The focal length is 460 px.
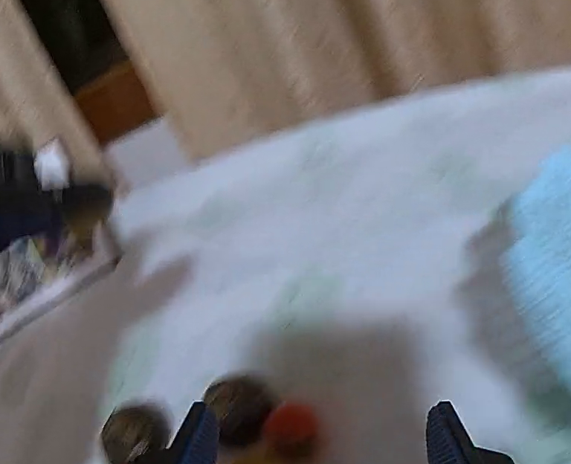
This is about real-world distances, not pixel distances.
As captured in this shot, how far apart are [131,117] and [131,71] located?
0.284ft

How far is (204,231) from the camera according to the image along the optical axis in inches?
15.90

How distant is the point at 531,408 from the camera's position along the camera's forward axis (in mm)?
154

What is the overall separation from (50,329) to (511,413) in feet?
1.277

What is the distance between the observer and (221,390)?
0.682ft

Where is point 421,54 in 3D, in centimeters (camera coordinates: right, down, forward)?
(20.9, -28.9, 67.1)

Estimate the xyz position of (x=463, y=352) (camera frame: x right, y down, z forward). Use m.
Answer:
(0.082, 0.054, 0.193)

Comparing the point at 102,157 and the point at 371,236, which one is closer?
the point at 371,236

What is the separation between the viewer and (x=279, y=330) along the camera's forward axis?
0.846ft

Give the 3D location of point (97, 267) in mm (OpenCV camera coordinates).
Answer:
(-189, 30, 430)

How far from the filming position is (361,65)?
0.690 meters

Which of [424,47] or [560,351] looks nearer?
[560,351]

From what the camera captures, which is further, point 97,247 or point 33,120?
point 33,120

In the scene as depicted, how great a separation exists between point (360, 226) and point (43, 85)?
0.529 m

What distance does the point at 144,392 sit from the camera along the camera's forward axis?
260mm

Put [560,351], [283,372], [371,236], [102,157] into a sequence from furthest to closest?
[102,157] → [371,236] → [283,372] → [560,351]

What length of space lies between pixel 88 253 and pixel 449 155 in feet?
1.140

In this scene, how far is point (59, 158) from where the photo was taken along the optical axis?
1.357 feet

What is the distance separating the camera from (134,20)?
1.947 feet

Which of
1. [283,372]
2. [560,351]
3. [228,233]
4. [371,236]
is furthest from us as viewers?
[228,233]

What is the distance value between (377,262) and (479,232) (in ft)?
0.217

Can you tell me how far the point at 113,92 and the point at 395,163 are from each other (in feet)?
1.901

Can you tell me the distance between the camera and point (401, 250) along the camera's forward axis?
27.5cm
